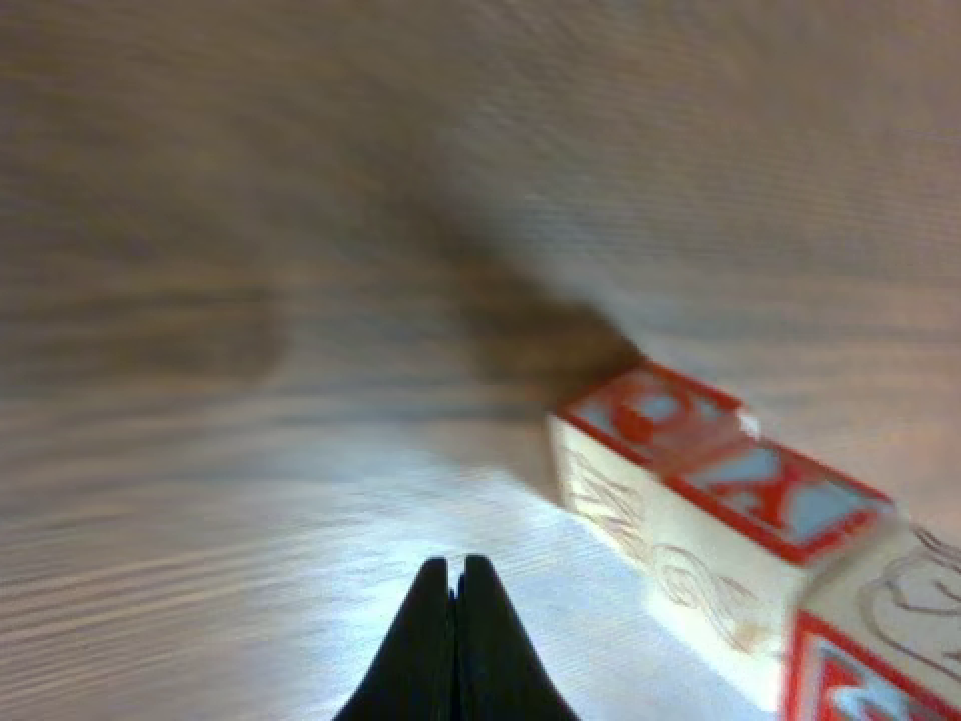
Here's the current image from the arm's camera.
Prompt: Where's the block at (x=761, y=517) relative to the claw, left or right? Format: JSON
Response: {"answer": "right"}

Prompt: Which side of the fingers is the line-drawn animal at (x=937, y=601) on, and how far over (mm)? Format: JSON Positive means right.
Response: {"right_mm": 67}

Prompt: Along the gripper frame's vertical axis, how far is the block at (x=761, y=517) from where the gripper points (mm)? Format: JSON Count up as positive.
Response: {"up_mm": 3}

